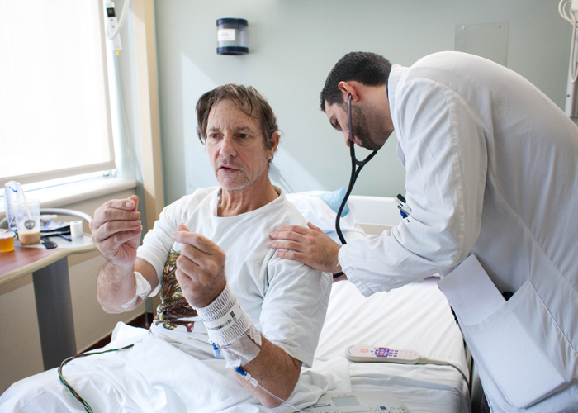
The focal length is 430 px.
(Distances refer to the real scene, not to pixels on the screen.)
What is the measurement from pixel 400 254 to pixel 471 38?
5.93 ft

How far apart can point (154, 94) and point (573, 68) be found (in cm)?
235

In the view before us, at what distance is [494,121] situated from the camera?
0.96 metres

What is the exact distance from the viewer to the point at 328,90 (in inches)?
55.3

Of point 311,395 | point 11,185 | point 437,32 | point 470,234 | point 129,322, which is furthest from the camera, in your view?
point 129,322

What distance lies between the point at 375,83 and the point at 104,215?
2.84ft

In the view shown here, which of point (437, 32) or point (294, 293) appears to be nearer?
point (294, 293)

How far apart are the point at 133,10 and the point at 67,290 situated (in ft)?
6.03

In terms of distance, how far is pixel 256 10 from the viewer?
2666mm

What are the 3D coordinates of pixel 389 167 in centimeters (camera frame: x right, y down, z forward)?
(59, -23, 257)

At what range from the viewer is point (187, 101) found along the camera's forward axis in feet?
9.50

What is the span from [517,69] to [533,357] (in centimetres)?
181

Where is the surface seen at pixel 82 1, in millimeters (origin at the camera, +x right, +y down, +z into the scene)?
(-1200, -1191, 2520)

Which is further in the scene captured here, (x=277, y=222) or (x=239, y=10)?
(x=239, y=10)

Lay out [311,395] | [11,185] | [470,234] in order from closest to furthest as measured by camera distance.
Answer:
[470,234] < [311,395] < [11,185]

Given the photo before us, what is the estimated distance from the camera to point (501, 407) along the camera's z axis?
3.50 feet

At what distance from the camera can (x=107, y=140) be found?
2.76 m

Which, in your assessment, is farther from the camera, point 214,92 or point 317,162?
point 317,162

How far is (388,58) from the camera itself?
2.47 metres

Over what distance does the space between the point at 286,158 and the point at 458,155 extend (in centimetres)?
191

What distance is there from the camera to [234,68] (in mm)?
2777

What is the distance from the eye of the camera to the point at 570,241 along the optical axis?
94cm

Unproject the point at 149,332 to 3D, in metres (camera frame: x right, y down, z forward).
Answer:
(-0.41, 0.38, 1.29)
